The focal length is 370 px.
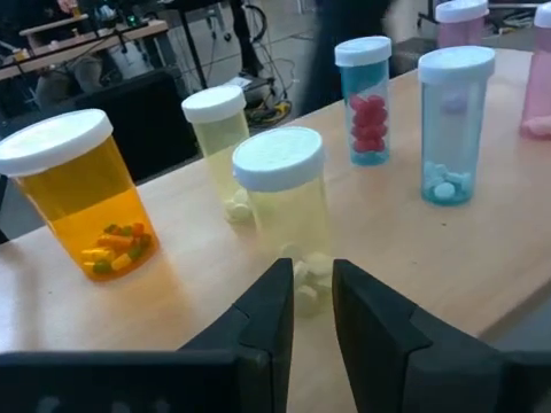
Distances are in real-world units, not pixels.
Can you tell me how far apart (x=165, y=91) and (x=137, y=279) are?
7.903 ft

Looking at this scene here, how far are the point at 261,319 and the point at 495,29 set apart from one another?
419.9cm

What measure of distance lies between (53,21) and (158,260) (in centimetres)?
300.2

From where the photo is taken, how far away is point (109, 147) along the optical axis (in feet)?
0.507

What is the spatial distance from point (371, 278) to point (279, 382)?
0.034m

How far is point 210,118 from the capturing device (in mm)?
154

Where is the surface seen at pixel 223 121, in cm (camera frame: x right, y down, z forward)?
(-2.2, -3.6, 15.6)

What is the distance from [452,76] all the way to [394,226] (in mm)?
64

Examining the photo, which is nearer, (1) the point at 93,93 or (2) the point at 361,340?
(2) the point at 361,340

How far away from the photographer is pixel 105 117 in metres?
0.153

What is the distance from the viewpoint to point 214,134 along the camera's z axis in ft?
0.524

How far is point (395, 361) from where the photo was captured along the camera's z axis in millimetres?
61

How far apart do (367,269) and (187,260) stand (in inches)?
3.21

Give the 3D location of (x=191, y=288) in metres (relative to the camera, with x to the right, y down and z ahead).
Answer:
(-0.036, 0.035, 0.157)

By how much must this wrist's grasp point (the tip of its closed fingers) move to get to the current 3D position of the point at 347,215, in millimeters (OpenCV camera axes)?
(22, -16, 67)

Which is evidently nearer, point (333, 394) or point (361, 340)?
point (361, 340)

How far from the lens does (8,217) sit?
254.3 centimetres

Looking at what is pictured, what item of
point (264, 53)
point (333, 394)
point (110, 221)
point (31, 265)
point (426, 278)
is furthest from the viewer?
point (264, 53)

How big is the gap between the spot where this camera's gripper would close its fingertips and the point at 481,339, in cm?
5.7

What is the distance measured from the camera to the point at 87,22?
2517mm

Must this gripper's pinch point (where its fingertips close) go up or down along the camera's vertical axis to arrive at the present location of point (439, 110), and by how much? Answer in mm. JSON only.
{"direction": "up", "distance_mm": 58}

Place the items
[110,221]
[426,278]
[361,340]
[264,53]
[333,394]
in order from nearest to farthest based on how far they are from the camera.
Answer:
[361,340] < [333,394] < [426,278] < [110,221] < [264,53]

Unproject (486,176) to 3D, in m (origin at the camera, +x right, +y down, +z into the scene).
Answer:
(0.101, -0.015, 0.176)

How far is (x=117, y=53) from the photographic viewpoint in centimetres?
270.4

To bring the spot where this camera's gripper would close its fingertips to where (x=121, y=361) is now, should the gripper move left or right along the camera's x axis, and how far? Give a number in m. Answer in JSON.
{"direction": "left", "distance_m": 0.026}

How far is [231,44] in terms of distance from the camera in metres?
3.836

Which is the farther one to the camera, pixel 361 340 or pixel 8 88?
pixel 8 88
